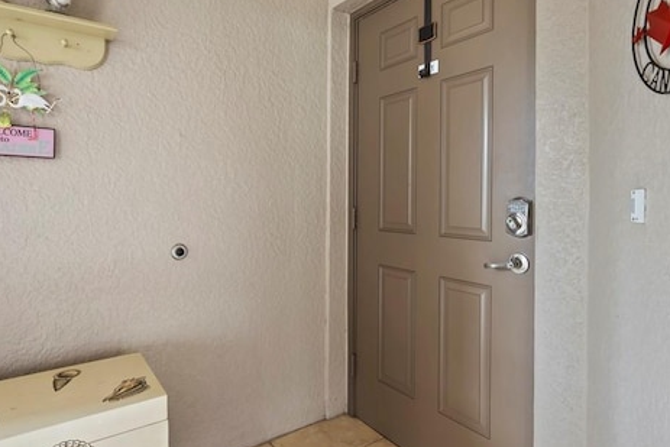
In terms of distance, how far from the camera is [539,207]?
4.53 feet

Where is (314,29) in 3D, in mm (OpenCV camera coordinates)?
(-103, -955, 2041)

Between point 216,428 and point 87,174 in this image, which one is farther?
point 216,428

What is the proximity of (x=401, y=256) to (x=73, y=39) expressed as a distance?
1.56 metres

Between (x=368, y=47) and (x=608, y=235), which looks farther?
(x=368, y=47)

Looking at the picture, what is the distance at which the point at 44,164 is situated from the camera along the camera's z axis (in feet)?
4.63

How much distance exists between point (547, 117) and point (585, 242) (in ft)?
1.28

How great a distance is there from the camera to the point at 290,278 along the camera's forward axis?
2052 millimetres

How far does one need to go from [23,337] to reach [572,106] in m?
1.92

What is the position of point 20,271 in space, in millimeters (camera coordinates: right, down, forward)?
(-1071, 162, 1400)

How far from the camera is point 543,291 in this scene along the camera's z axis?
1.37 meters

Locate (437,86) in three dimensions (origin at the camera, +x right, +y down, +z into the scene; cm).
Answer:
(42, -57, 177)

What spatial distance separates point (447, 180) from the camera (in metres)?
1.76

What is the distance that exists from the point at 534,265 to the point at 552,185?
277mm

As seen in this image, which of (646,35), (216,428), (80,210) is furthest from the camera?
(216,428)

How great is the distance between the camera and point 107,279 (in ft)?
5.14

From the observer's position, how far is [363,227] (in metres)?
2.18

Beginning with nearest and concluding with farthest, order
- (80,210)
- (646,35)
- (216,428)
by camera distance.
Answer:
(646,35) → (80,210) → (216,428)

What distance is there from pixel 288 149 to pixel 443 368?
1161 mm

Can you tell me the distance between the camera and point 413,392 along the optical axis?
197 centimetres

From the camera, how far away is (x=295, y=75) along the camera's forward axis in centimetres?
199

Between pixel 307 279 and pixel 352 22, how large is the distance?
1338 millimetres

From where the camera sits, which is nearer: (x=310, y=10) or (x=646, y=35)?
(x=646, y=35)
